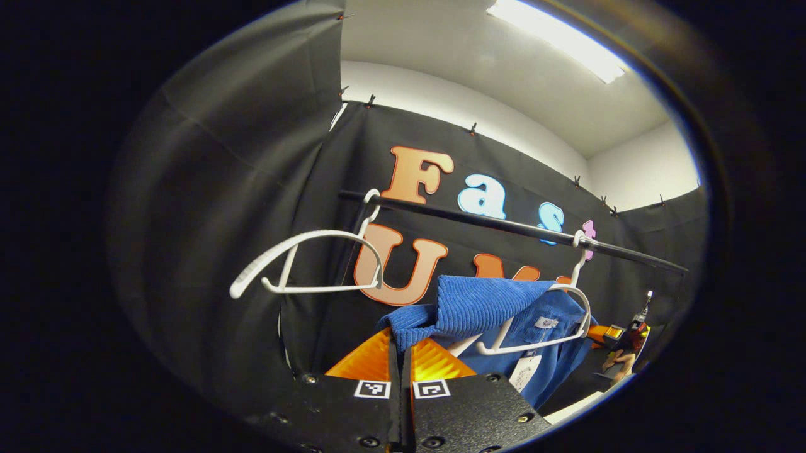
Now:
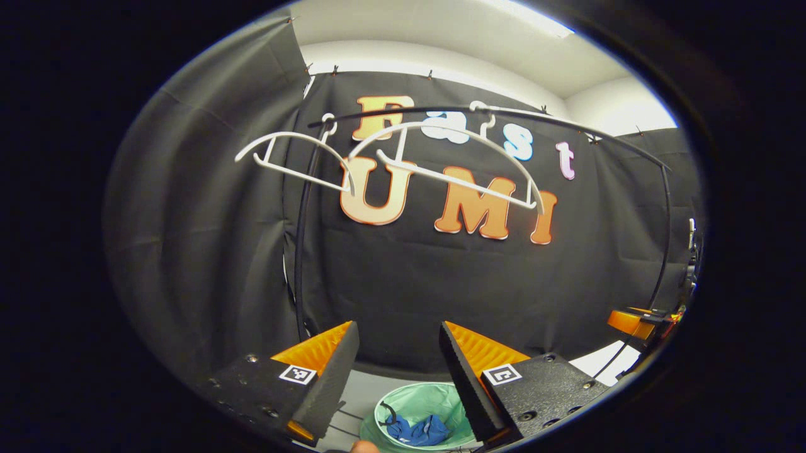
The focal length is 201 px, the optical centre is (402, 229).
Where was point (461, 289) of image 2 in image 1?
hidden
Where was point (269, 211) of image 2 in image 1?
hidden
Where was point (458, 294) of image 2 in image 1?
hidden
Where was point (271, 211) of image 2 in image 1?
hidden
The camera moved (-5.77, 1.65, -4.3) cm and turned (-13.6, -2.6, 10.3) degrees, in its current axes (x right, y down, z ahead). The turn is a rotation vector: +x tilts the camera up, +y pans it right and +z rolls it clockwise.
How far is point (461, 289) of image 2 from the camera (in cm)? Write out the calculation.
Same point in image 1: hidden, so can't triangulate
Estimated depth ≈ 84.4 cm
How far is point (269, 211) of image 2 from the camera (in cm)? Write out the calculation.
Same point in image 1: hidden, so can't triangulate
Estimated depth ≈ 72.7 cm
